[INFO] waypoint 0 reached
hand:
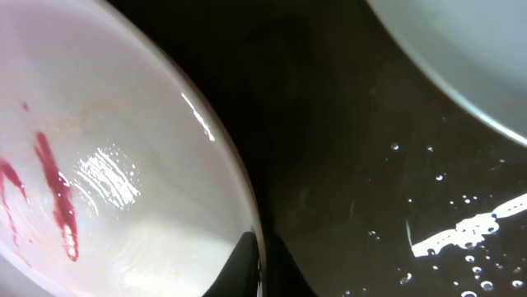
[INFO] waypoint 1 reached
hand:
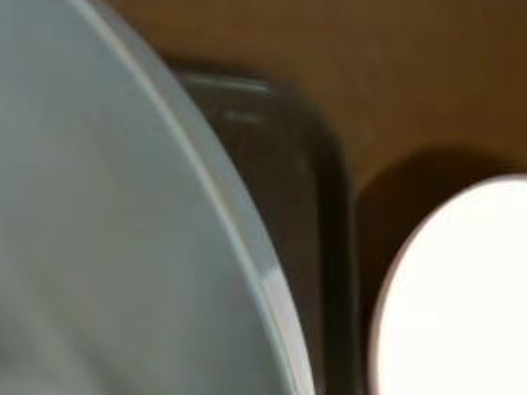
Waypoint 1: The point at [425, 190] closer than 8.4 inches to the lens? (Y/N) N
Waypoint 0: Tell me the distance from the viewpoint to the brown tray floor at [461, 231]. 3.3 inches
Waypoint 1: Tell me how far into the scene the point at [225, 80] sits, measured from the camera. 12.2 inches
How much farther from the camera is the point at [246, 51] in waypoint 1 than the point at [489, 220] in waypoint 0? 9.8 inches
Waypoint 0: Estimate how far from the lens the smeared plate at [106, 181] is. 4.1 inches
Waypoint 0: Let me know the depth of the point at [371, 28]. 2.8 inches
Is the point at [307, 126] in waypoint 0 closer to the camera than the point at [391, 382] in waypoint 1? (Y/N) Y
